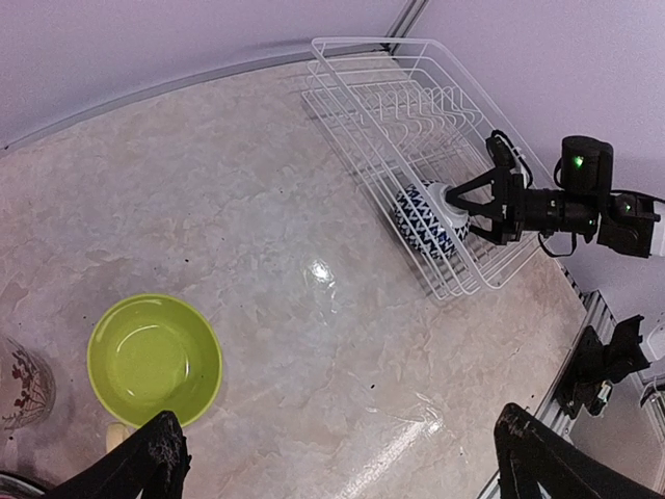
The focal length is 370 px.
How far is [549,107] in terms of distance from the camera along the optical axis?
22.86 inches

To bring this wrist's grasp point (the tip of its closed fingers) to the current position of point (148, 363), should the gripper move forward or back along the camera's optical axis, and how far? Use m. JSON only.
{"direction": "forward", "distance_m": 0.194}

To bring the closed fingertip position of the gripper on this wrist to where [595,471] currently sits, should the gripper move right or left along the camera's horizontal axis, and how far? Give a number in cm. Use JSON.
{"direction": "right", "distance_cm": 5.3}

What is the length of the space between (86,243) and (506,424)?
0.410 m

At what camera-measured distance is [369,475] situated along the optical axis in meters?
0.348

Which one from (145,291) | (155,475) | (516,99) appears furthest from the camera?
(516,99)

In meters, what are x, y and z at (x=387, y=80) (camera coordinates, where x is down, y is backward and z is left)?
(-0.333, -0.667, -0.105)

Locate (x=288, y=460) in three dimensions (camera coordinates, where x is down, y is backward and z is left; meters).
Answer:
(0.212, -0.328, 0.046)

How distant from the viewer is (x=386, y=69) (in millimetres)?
672

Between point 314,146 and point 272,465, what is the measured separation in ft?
1.365

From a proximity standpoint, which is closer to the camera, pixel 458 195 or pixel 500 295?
pixel 458 195

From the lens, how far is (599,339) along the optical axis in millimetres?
580

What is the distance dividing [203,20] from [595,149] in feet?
1.787

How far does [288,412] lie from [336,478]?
90 mm

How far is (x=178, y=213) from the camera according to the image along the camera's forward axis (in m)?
0.396

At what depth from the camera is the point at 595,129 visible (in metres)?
0.525

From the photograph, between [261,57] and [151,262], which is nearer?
[151,262]

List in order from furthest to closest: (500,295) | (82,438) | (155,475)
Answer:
(500,295) > (82,438) > (155,475)

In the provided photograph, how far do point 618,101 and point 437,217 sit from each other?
437 mm

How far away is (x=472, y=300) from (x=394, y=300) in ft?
0.442

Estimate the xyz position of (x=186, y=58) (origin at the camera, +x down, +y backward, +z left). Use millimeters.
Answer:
(-291, -477, 224)

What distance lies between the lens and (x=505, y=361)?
0.483 metres

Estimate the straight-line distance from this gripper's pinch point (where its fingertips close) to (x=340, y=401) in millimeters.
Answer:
303

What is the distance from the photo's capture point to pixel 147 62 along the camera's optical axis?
432 millimetres

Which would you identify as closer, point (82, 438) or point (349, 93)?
point (82, 438)

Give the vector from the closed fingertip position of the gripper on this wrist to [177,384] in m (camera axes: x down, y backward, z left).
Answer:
(0.069, -0.200, 0.142)

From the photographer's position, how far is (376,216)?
50.3cm
